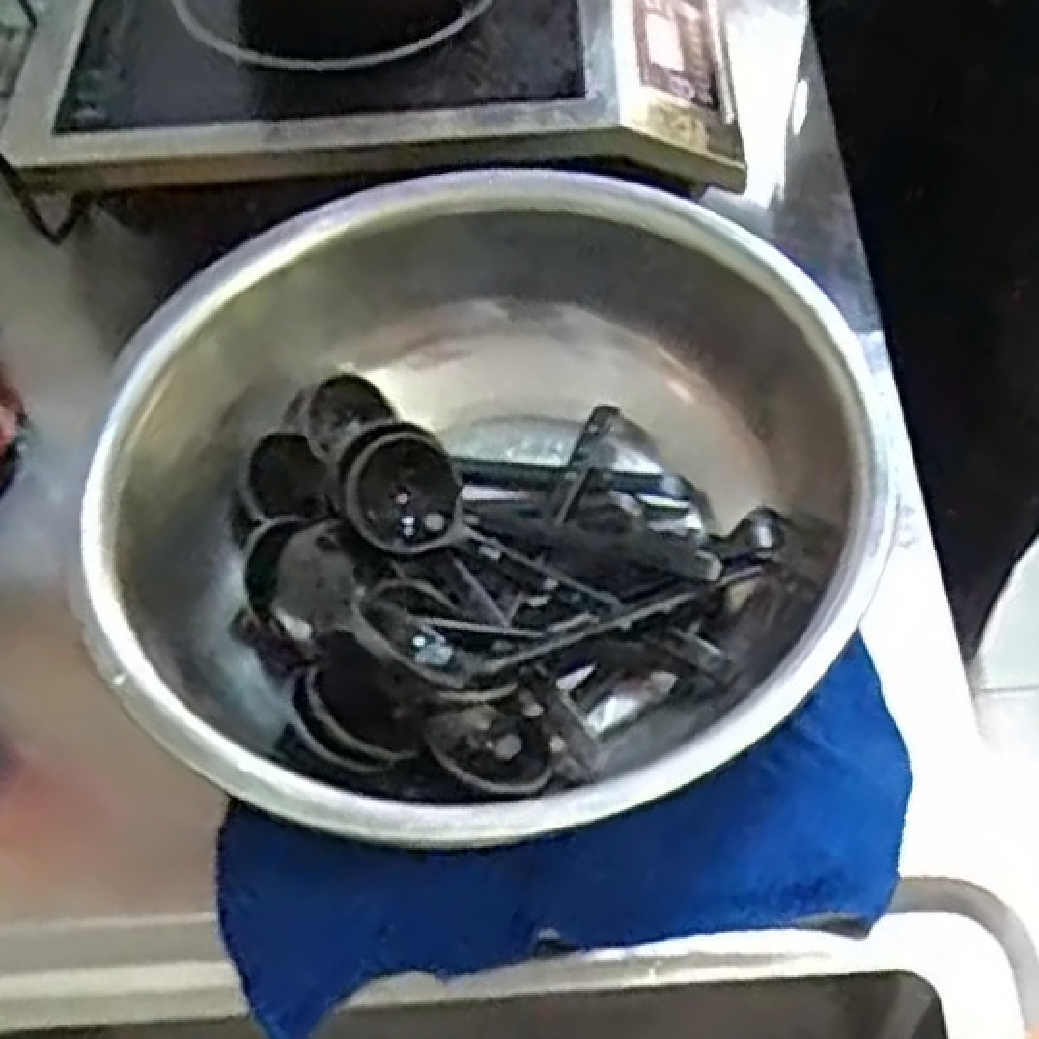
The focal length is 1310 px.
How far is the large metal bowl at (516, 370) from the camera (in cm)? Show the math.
Edges: (74, 516), (896, 516)
Actual size ≈ 39.6 cm
Apparent size = 896 - 74 = 822 px
Distance = focal length × actual size / apparent size = 1310 × 39.6 / 822 = 63.1 cm
